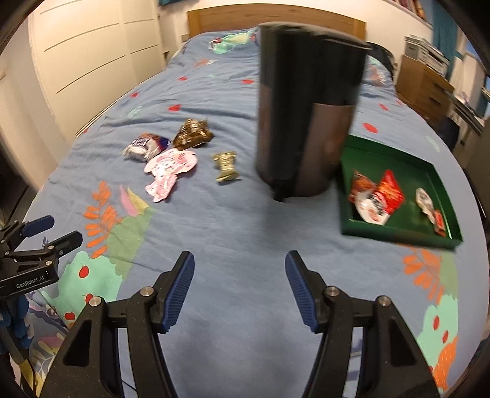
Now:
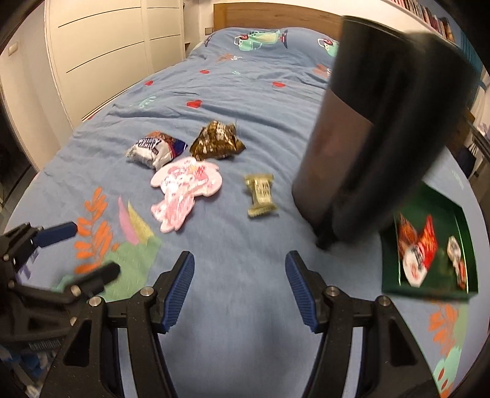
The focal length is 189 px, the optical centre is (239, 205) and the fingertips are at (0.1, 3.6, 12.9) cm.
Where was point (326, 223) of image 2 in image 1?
[277, 180]
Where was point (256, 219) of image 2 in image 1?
[223, 184]
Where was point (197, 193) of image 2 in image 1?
[179, 172]
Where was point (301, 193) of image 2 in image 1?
[258, 162]
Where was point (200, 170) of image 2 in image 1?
[181, 156]
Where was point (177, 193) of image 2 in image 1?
[164, 175]
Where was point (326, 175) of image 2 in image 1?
[267, 143]
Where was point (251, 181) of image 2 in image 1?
[218, 158]
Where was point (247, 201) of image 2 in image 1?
[216, 173]
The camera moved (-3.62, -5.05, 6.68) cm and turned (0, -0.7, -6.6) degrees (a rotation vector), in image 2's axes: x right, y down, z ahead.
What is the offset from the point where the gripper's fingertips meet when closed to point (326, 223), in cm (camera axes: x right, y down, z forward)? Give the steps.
Same point in image 1: (277, 180)
Lens distortion: too large to triangulate
Estimated depth: about 19.7 cm
Right of the camera: about 9.8 cm
Down from the camera: about 2.1 cm
From the fingertips = (right, down, depth) - fingertips = (9.8, 2.1, 19.7) - (0.1, 3.6, 12.9) = (9.7, -1.5, 6.8) cm
Between the fingers? no
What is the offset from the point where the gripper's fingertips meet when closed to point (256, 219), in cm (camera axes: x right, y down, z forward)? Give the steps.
Same point in image 1: (223, 184)
Lens distortion: small
Corrected for the turn = (223, 184) rotated by (0, 0.7, 6.6) degrees = (228, 182)
Shift in y = 182 - 219 = -37 px
Pixels from centre = 182 - 205 = -23 px
Depth = (focal length * move down - pixels from centre * move ahead) / shift = (189 * (-5.05) - (-23) * 6.68) / (-37) = (-954.45 - (-153.64)) / (-37) = -800.81 / (-37) = 21.6 cm
Right of the camera = (x - centre x) * depth / focal length = (256 - 239) * 21.6 / 189 = 1.9 cm
Down from the camera = (y - centre y) * depth / focal length = (219 - 205) * 21.6 / 189 = 1.6 cm
From the fingertips = (right, down, depth) - fingertips = (1.9, 1.6, 21.6) - (0.1, 3.6, 12.9) = (1.8, -2.0, 8.7) cm
Between the fingers? no
